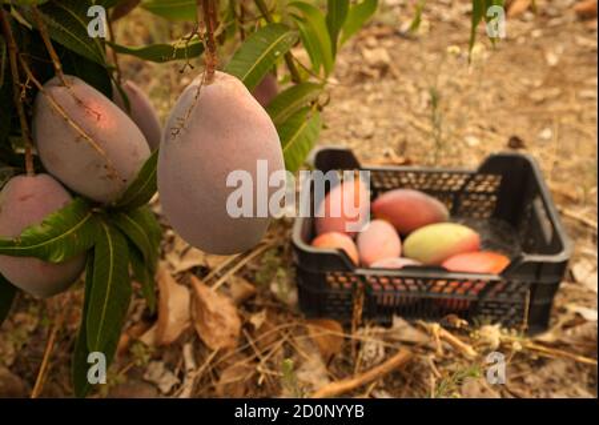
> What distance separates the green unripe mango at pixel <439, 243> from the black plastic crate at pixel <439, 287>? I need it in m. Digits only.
0.10
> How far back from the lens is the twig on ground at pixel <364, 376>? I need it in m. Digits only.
1.46
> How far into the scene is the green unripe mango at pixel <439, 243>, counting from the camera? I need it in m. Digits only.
1.57
